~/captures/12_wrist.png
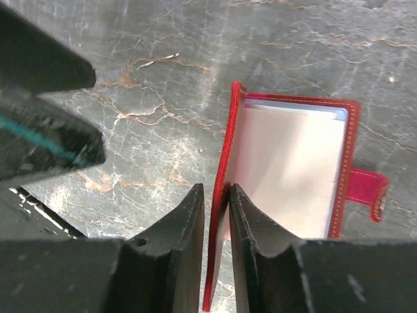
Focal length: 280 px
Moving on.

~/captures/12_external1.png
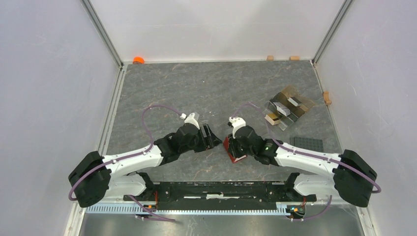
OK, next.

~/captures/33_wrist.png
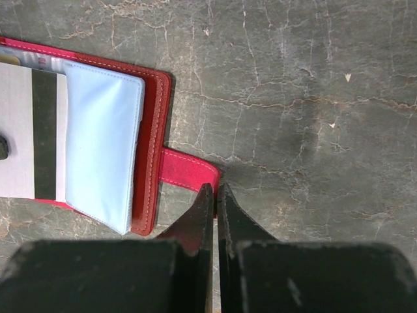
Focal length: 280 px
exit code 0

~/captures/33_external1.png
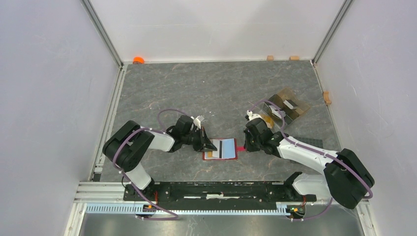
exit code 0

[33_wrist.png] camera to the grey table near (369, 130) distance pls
5.4 in

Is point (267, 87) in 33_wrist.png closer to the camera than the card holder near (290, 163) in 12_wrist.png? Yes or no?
yes

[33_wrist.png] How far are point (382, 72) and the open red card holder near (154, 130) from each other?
4.7 in

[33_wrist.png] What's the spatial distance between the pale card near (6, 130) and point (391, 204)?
8.8 in

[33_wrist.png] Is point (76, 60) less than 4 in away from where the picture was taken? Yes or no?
no

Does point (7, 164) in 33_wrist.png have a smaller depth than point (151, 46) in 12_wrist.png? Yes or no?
yes

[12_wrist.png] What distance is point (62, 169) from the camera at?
3.5 in

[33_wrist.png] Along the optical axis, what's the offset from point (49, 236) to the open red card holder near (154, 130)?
-2.1 in

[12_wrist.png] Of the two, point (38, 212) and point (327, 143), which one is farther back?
point (38, 212)

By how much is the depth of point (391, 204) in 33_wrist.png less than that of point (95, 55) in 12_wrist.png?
3.1 in

